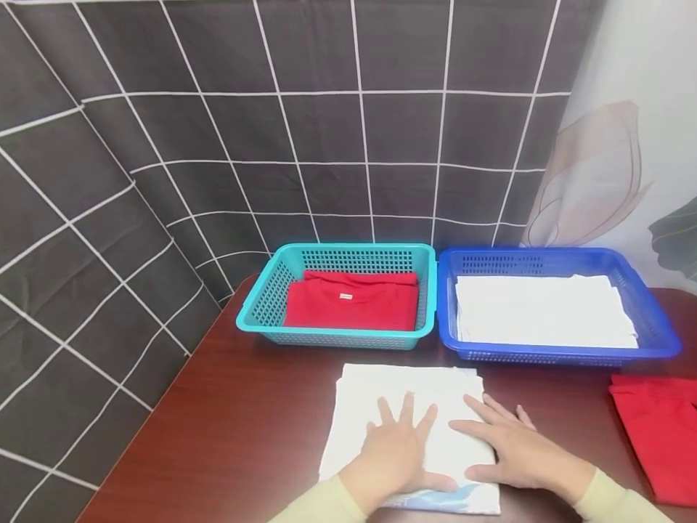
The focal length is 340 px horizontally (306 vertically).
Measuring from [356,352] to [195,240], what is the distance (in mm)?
429

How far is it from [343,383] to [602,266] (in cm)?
53.9

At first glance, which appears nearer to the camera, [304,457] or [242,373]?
[304,457]

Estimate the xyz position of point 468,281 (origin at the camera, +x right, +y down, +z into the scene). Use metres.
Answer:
(0.247, 0.047, 0.679)

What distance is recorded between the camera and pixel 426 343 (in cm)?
62.7

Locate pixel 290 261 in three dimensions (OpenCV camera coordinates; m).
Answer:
(-0.125, 0.001, 0.771)

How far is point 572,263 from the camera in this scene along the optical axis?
62.9cm

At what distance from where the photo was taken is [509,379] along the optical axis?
554 mm

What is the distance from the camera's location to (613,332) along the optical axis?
0.508 meters

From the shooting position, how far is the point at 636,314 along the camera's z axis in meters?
0.518

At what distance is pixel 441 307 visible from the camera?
580 mm

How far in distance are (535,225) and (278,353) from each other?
22.12 inches

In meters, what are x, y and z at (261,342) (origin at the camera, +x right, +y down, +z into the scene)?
(-0.166, 0.174, 0.684)

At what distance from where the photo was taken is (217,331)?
73.1cm

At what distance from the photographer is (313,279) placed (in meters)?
0.789

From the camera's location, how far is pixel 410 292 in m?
0.717

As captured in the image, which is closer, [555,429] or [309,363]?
[555,429]

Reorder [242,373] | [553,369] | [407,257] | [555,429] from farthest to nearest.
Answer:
[407,257]
[242,373]
[553,369]
[555,429]

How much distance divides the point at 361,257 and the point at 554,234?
1.308 ft

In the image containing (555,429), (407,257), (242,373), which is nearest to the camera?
(555,429)

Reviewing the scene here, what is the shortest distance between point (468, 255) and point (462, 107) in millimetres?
317

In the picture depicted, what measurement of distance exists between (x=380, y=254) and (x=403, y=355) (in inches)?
9.65

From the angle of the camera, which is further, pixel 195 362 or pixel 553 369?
pixel 195 362
